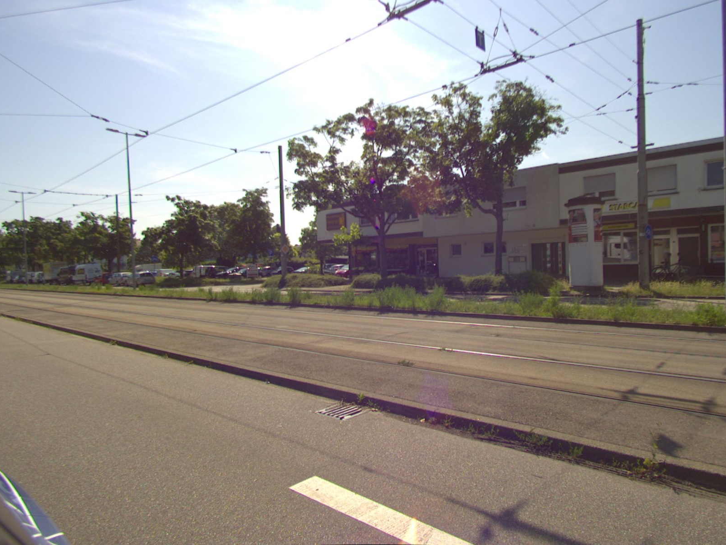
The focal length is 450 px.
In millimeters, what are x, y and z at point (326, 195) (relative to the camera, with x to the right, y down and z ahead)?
(-2188, -4575, 27739)

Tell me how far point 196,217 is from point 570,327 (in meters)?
40.2

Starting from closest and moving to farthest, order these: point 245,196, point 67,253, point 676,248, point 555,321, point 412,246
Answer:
point 555,321
point 676,248
point 412,246
point 245,196
point 67,253

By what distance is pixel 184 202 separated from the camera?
48018 mm

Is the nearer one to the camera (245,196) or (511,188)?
(511,188)

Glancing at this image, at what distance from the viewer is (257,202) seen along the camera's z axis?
48.2 meters

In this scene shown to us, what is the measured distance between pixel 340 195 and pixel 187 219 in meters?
22.3

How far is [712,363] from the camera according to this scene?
5.98 metres

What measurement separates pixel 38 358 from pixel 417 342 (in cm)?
717

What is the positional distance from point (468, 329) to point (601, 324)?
9.38ft

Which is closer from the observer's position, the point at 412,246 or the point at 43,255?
the point at 412,246

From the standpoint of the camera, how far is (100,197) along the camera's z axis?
2503 centimetres

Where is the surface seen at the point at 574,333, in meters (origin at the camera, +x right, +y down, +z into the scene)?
(4.28, 1.19, 9.05)

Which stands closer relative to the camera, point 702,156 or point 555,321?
point 555,321

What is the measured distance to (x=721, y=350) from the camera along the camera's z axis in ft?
22.4

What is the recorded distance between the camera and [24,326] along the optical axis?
49.2 ft

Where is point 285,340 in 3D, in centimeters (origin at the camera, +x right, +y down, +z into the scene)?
(-158, 137, 936)

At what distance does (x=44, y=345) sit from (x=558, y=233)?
27.4m

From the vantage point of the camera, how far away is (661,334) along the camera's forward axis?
27.7 ft

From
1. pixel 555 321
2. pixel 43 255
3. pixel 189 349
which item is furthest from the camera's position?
pixel 43 255

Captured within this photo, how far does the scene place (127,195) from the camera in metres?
29.5

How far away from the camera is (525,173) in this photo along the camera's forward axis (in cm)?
2823

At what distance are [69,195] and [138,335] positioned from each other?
16708 mm
